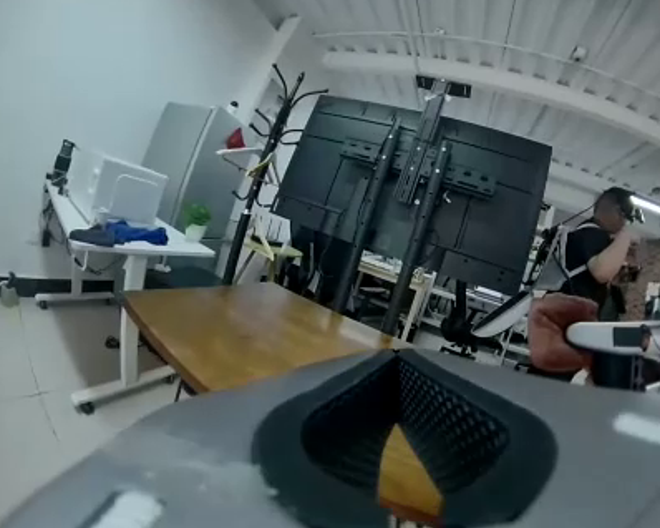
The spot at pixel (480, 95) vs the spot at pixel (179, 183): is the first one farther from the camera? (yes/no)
Yes.
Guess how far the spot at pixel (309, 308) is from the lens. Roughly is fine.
0.9m.
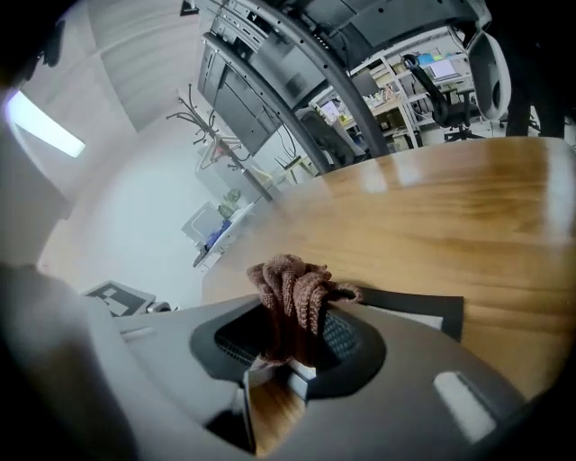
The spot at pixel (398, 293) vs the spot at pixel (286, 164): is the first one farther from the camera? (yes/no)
No.
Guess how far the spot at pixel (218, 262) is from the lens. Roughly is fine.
0.5m.
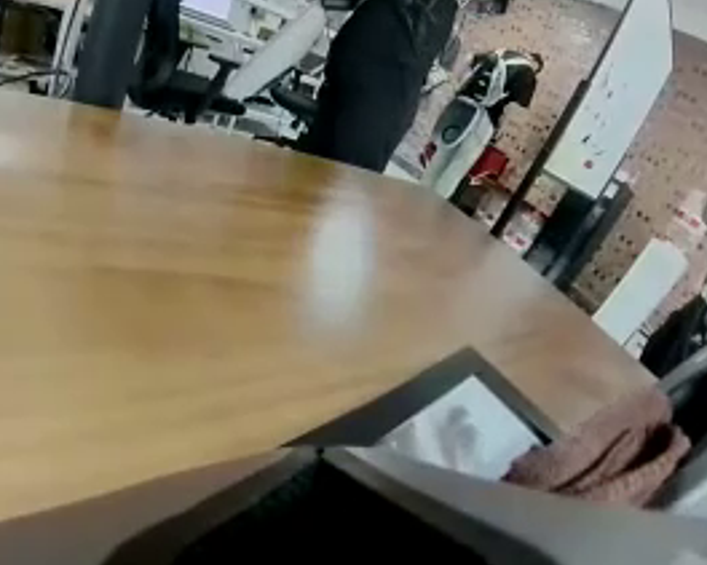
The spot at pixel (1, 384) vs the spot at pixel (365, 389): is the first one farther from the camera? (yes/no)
No.
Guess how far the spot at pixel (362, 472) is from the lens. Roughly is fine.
0.1m.
